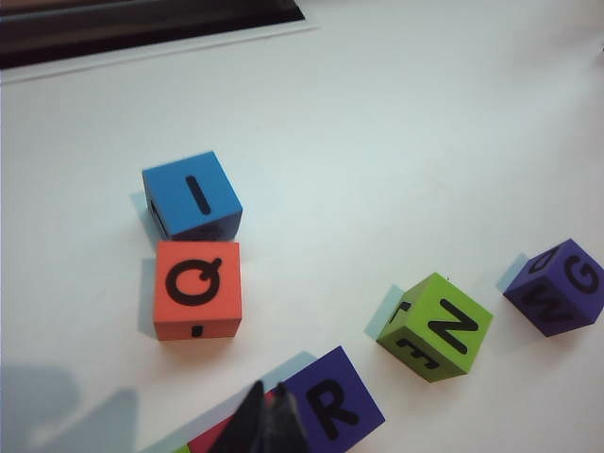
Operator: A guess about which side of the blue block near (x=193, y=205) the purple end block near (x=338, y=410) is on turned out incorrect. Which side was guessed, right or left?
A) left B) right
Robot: A) left
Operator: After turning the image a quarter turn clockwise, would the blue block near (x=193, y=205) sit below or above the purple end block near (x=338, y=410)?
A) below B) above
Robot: B) above
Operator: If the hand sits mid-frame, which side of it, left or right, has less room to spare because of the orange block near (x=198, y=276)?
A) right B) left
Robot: B) left
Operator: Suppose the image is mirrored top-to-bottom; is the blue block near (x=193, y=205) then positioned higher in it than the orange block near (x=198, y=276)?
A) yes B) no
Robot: B) no
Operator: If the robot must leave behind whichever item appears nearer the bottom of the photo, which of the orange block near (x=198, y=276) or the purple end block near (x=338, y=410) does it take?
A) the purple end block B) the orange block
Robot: B) the orange block
